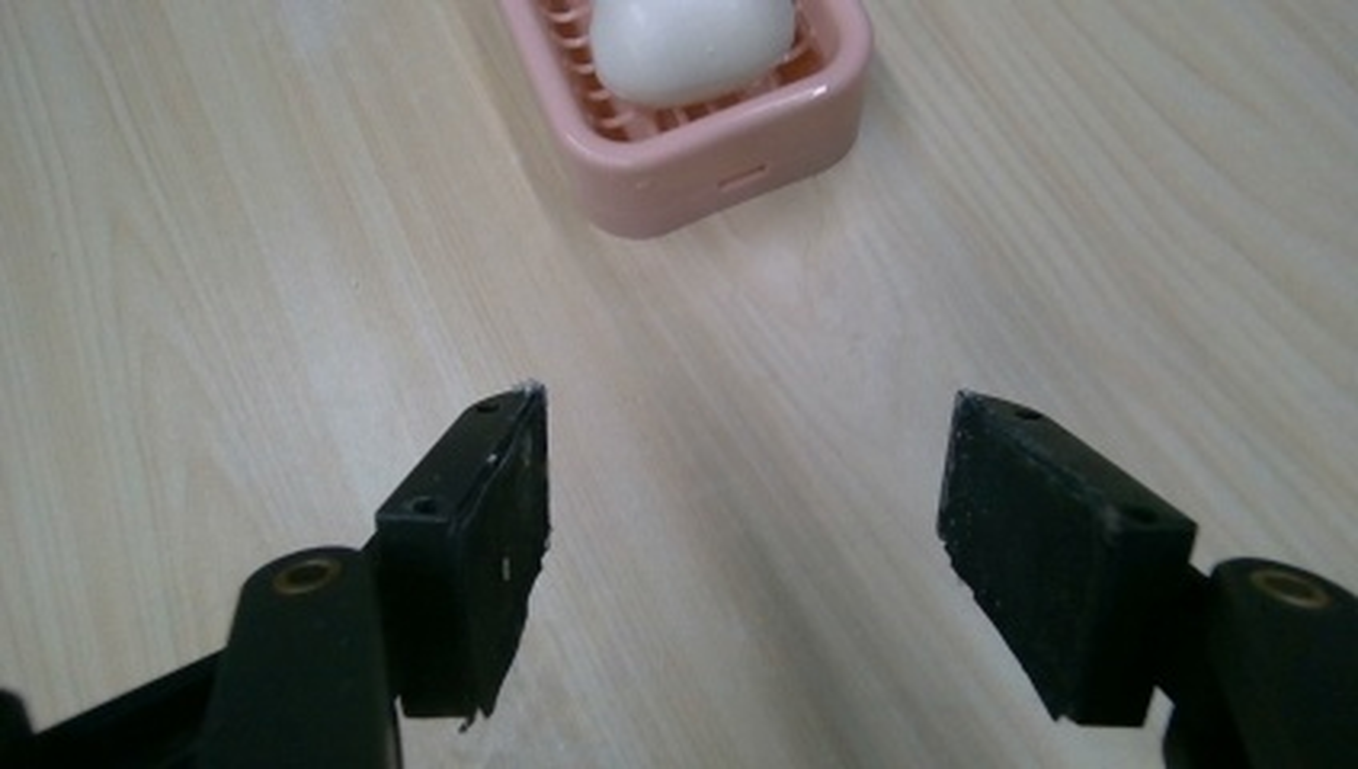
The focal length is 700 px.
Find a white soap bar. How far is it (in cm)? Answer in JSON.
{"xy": [680, 49], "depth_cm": 16.4}
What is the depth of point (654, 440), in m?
0.180
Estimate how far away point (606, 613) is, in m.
0.170
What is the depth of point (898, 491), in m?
0.172
